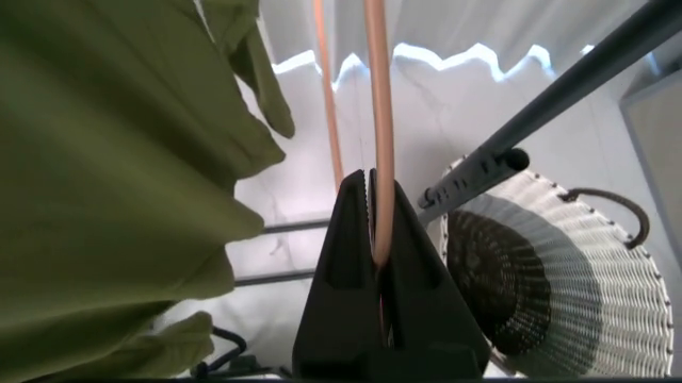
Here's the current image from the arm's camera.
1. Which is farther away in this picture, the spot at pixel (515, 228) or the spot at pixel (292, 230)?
The spot at pixel (292, 230) is more distant.
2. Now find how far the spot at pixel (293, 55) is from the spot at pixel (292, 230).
~58.3 cm
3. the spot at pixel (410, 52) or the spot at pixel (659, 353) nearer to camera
Pretty sure it's the spot at pixel (659, 353).
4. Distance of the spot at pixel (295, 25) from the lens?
The camera is 101.0 cm from the spot at pixel (295, 25).
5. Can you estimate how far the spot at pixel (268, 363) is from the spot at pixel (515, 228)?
Straight line: 76.0 cm.
